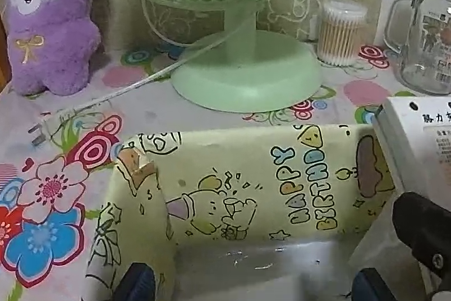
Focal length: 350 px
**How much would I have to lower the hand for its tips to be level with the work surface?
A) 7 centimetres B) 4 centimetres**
A

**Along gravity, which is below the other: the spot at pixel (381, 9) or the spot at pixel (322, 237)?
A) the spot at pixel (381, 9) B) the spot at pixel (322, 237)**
B

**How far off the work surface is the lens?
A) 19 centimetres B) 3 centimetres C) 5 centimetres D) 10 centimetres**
A

